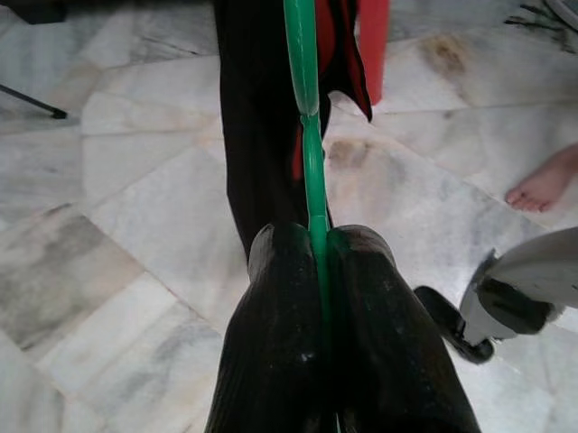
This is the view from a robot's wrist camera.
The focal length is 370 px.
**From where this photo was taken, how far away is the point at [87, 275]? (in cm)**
about 81.5 cm

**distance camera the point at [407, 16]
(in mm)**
about 1033 mm

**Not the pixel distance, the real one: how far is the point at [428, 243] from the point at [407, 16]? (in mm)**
about 673 mm

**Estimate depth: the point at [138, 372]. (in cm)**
about 74.1 cm

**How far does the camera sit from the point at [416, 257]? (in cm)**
about 79.3 cm

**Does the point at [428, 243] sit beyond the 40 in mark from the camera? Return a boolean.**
false

